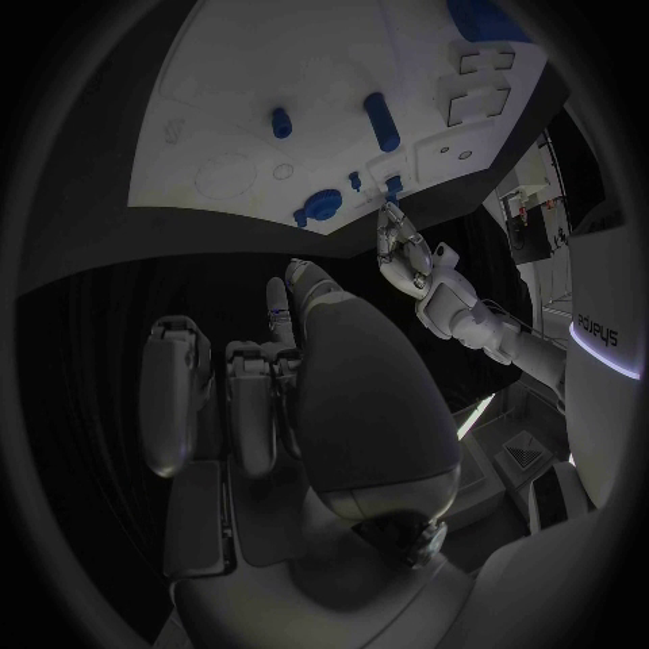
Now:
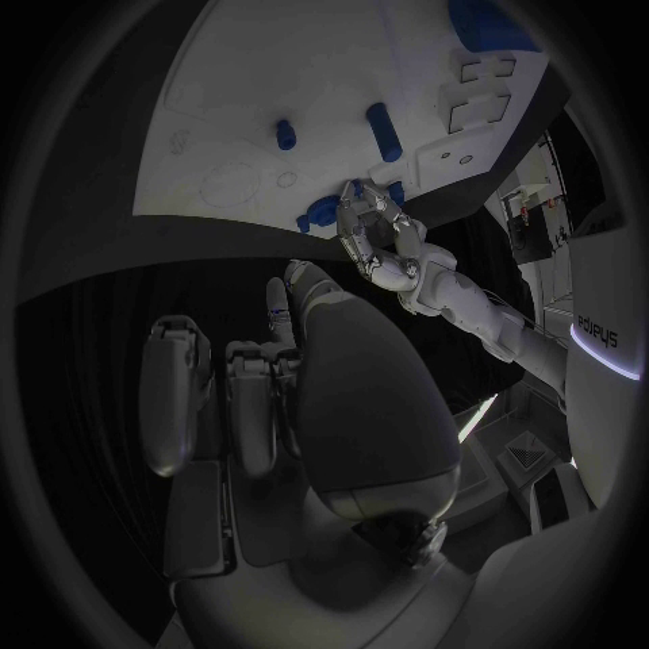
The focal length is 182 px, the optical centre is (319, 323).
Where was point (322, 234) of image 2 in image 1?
[320, 229]
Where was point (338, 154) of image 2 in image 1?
[336, 146]
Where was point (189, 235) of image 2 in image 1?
[185, 228]
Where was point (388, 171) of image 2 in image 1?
[387, 164]
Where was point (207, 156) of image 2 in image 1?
[202, 145]
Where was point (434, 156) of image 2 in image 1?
[433, 150]
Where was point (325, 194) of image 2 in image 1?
[322, 187]
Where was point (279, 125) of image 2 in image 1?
[274, 113]
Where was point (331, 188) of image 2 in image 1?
[329, 181]
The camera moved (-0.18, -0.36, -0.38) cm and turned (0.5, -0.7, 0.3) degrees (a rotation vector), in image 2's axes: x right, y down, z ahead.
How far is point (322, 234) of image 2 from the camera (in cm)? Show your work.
In image 1: (320, 229)
Lens distortion: too large to triangulate
Estimated depth ≈ 38.4 cm
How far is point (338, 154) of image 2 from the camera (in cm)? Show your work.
In image 1: (336, 146)
Lens distortion: too large to triangulate
Estimated depth ≈ 14.1 cm
